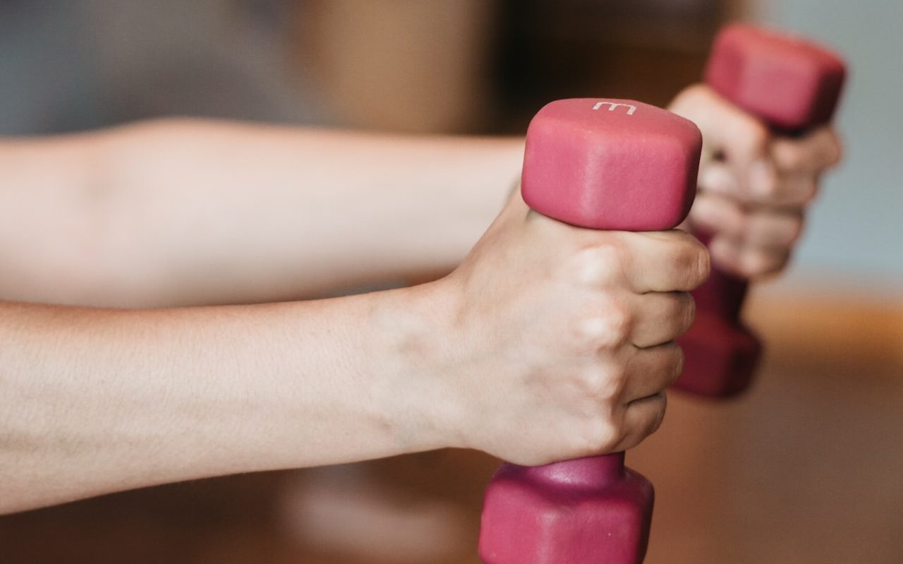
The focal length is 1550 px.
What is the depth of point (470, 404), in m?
0.538
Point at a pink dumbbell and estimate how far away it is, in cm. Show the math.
Location: (786, 109)
Opposite edges: (710, 396), (783, 35)
Span in pixels = √((783 − 710)² + (396 − 35)²) = 368 px
Actual span ≈ 17.0 cm
Depth = focal length × actual span ÷ span in pixels = 1550 × 17.0 ÷ 368 = 71.6 cm
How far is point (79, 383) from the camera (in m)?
0.539
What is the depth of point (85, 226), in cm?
77.1
